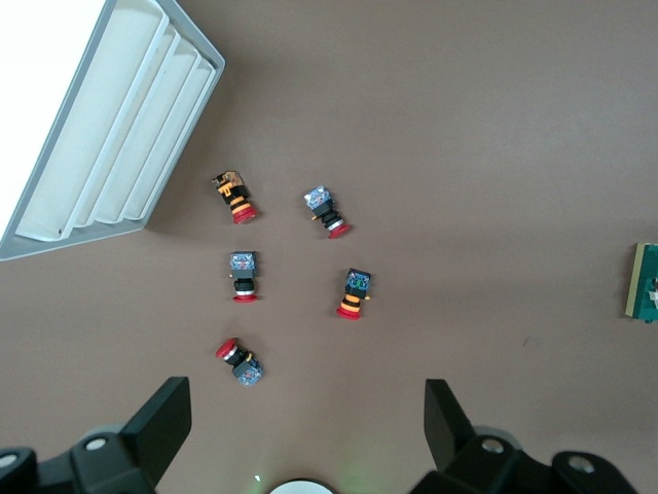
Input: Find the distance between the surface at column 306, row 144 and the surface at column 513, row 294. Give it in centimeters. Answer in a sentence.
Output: I get 41.3 centimeters.
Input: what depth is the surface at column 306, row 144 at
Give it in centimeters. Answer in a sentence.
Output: It's about 61.2 centimeters away.
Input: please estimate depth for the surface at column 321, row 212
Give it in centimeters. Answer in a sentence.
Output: It's 60.1 centimeters away.
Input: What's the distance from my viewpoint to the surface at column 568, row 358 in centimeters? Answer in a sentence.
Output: The camera is 67.0 centimeters from the surface at column 568, row 358.
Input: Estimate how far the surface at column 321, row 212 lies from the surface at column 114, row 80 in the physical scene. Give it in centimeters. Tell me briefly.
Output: About 31.3 centimeters apart.
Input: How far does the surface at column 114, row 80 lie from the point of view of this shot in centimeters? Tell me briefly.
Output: 37.4 centimeters or so.
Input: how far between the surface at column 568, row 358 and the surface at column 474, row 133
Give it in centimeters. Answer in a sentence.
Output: I get 41.0 centimeters.
